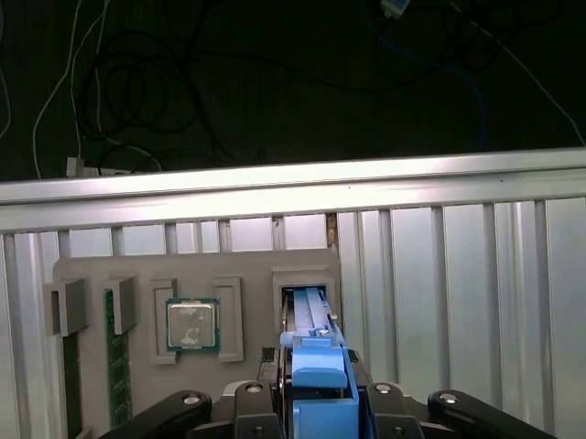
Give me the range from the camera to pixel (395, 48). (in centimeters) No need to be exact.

109 cm

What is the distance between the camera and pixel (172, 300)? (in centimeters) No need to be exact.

25 cm

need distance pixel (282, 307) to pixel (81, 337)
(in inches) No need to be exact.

6 in

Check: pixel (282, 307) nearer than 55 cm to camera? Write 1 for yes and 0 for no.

1

